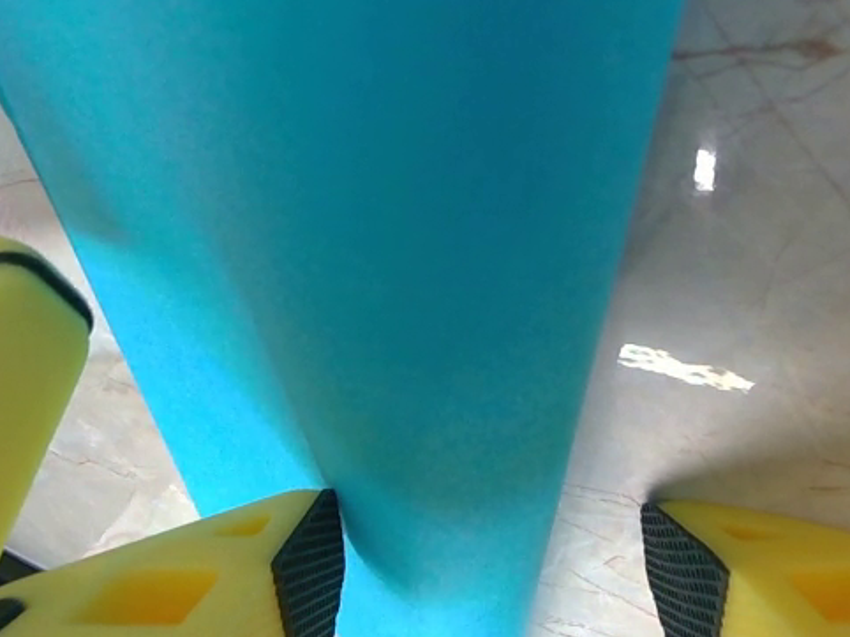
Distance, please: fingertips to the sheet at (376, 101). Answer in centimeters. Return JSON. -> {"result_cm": 5.9}
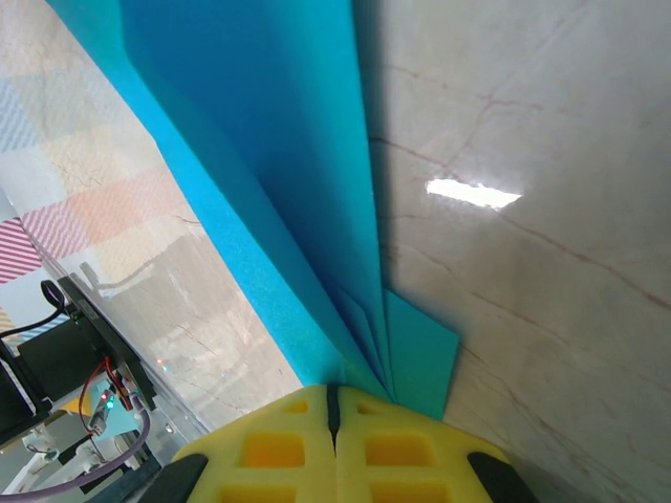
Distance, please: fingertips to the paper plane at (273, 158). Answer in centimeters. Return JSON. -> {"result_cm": 5.7}
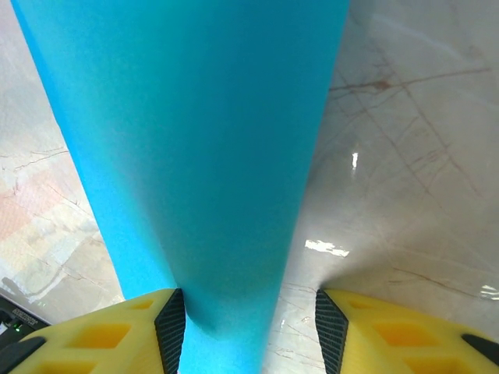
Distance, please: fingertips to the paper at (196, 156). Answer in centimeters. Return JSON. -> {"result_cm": 4.8}
